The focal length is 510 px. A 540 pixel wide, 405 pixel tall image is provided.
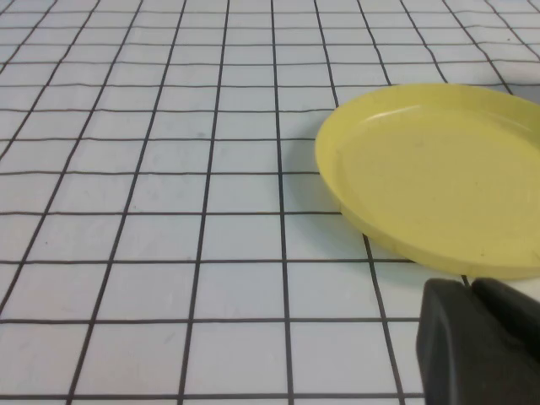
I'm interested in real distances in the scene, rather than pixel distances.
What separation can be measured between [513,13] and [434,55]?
0.143 m

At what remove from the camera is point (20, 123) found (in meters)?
0.393

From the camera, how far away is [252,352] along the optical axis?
0.243 metres

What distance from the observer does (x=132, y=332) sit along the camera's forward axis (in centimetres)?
25.2

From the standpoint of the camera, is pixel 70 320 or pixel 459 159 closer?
pixel 70 320

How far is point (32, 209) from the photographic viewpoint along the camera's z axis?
0.321 metres

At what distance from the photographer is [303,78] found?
446 mm

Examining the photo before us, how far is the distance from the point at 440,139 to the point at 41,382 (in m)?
0.294

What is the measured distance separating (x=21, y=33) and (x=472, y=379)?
56.1 cm

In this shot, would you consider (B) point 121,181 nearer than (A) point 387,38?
Yes

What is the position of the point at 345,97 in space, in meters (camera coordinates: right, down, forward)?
(0.065, -0.093, 0.421)

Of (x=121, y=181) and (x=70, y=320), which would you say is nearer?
(x=70, y=320)

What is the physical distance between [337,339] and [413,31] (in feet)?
1.243

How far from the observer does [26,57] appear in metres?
0.476

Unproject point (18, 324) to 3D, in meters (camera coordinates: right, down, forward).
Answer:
(-0.124, 0.057, 0.257)

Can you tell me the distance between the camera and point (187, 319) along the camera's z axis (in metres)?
0.258

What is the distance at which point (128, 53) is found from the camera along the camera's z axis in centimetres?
48.1

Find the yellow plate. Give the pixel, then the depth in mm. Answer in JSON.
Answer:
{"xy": [440, 169], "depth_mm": 343}
